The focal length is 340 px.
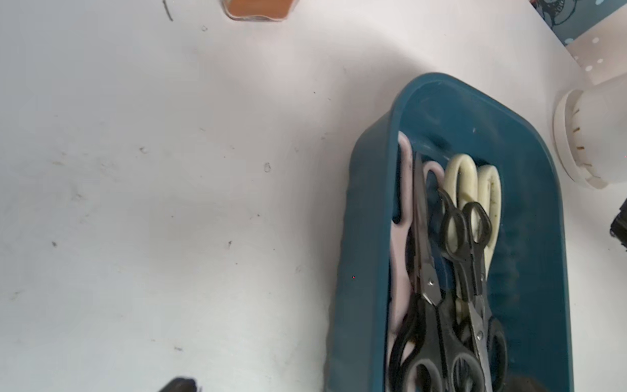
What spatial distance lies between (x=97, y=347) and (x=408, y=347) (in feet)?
0.548

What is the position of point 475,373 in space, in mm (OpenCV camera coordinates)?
(106, 108, 209)

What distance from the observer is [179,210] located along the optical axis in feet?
0.609

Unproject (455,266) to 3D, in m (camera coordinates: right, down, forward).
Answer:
(0.097, 0.045, 0.220)

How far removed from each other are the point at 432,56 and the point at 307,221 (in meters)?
0.191

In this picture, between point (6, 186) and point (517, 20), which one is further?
point (517, 20)

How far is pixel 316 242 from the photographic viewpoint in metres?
0.216

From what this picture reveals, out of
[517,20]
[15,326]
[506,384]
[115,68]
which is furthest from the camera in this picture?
[517,20]

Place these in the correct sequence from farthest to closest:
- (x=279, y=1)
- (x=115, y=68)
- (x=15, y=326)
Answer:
1. (x=279, y=1)
2. (x=115, y=68)
3. (x=15, y=326)

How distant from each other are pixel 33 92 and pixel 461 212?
9.29 inches

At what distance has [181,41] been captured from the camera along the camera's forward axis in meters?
0.202

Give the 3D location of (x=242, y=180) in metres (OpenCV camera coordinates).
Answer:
(-0.039, -0.008, 0.203)

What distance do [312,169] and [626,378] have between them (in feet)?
1.484

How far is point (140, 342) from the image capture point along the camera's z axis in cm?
16.9

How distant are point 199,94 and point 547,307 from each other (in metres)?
0.265

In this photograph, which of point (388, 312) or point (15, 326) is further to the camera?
point (388, 312)

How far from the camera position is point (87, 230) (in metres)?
0.168

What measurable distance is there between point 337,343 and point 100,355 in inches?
4.39

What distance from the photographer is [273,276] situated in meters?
0.201

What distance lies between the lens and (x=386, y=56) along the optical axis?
0.889ft

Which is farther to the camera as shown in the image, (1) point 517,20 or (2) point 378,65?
(1) point 517,20

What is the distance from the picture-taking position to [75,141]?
0.173 m

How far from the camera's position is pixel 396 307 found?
0.221 metres
